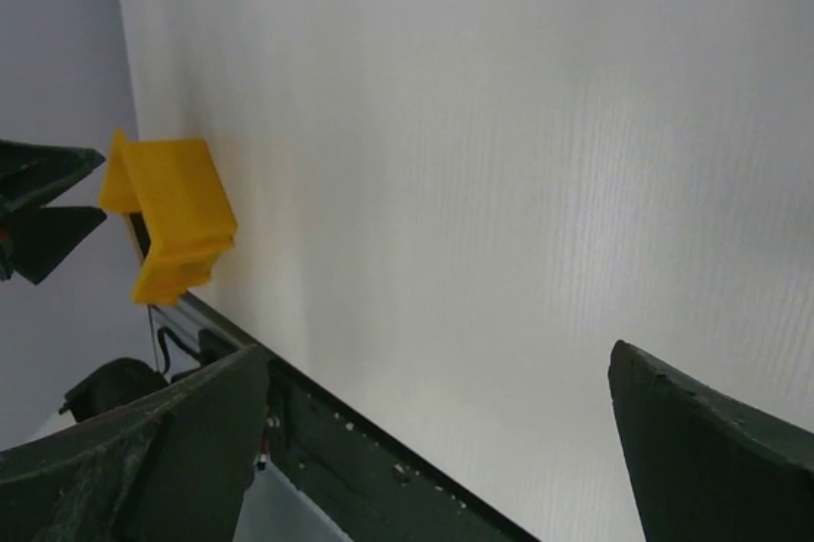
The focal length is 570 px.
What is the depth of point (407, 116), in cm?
33.9
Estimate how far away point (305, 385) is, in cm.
51.0
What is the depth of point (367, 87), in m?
0.36
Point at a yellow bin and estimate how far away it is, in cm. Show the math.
Position in the image: (162, 179)
Edges: (142, 141), (193, 284)
Apparent span = sqrt((193 - 142)^2 + (284 - 141)^2) = 152 px
Physical span ≈ 15.1 cm
Depth = focal length * physical span / apparent span = 570 * 15.1 / 152 = 56.6 cm
